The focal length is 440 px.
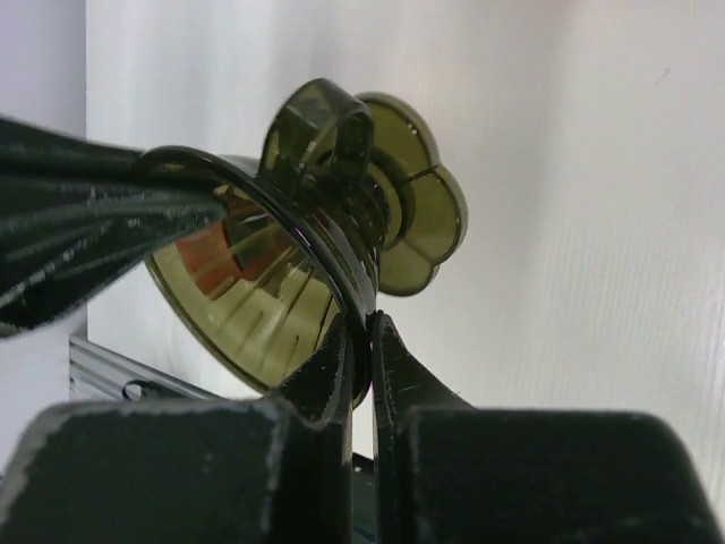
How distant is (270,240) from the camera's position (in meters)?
0.191

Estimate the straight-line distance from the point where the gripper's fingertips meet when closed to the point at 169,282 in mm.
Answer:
87

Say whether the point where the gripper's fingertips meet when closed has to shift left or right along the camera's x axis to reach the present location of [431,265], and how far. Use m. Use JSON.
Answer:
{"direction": "right", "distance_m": 0.031}

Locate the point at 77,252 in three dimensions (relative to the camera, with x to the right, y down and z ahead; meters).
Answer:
(-0.095, -0.007, 0.144)

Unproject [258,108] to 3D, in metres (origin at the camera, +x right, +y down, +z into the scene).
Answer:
(-0.108, -0.165, 0.437)

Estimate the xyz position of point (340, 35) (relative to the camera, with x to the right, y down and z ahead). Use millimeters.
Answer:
(-24, -206, 379)

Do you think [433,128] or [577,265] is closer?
[577,265]

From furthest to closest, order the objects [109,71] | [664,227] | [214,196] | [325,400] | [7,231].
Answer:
[109,71] → [664,227] → [214,196] → [7,231] → [325,400]

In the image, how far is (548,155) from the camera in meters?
0.296

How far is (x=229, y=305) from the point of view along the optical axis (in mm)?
190

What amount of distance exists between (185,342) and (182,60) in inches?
12.77

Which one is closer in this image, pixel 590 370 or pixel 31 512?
pixel 31 512

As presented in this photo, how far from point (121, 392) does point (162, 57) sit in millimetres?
441

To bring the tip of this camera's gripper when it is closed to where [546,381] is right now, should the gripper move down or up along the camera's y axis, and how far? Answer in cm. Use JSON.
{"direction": "down", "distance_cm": 5.8}

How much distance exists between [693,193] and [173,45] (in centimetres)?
52.5

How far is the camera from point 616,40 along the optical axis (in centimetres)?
27.0

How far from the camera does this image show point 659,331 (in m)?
0.269

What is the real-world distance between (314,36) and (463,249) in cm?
23.6

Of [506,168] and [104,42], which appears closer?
[506,168]

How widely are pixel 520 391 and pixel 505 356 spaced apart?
2.7cm

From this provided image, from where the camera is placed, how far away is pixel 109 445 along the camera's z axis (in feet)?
0.105

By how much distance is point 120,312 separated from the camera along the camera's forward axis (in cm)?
60.2

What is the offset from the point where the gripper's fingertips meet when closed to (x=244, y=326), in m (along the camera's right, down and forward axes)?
(-0.052, 0.005, 0.040)

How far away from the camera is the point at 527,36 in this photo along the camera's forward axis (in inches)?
11.73

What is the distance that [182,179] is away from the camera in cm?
14.7

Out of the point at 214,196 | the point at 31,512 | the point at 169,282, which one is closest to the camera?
the point at 31,512

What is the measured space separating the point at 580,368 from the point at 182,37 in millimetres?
519
